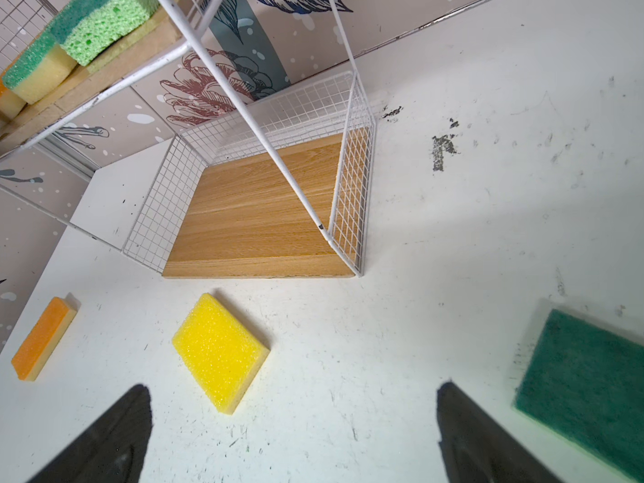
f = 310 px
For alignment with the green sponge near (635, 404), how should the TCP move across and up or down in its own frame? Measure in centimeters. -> 19.4 centimeters to the right / 7.5 centimeters down
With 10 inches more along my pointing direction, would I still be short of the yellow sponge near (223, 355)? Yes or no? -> No
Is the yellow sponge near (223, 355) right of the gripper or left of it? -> Left
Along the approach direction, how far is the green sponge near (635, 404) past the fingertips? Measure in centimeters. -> 4.7 centimeters
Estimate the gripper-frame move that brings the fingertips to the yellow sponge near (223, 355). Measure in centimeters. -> 7.1 centimeters to the left / 17.4 centimeters down / 16.8 centimeters forward
